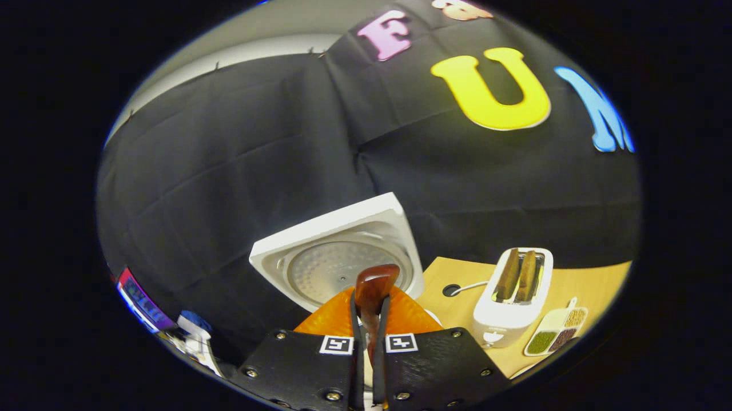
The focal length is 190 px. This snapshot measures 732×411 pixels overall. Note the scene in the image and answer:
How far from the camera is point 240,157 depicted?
0.624 metres

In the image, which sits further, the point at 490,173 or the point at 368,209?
the point at 490,173

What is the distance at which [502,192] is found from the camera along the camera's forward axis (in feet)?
1.463

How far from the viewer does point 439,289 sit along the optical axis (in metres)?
0.459

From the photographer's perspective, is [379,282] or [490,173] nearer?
[379,282]

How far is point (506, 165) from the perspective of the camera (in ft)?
1.337

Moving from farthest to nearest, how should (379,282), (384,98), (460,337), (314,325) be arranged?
(384,98)
(379,282)
(314,325)
(460,337)

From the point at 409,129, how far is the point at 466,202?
0.339 m

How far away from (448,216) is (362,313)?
1.825ft

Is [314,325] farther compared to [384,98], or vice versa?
[384,98]

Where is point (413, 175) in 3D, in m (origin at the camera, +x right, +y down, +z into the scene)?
(0.164, -0.135, 0.633)

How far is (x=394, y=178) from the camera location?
695 mm

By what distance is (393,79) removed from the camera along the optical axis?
19.43 inches

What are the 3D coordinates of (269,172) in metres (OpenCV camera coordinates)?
(-0.422, -0.180, 0.702)

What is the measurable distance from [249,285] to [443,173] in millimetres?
981

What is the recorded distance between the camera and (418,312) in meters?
0.099

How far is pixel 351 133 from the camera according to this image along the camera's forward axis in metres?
0.745

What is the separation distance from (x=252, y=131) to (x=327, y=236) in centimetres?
76.8

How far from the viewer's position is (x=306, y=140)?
0.745 m

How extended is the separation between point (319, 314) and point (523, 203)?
594 mm

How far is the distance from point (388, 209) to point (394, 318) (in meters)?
0.124

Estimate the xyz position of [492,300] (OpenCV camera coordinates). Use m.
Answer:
(0.213, 0.177, 0.221)

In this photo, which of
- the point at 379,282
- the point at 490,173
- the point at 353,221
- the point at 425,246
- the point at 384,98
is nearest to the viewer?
the point at 379,282
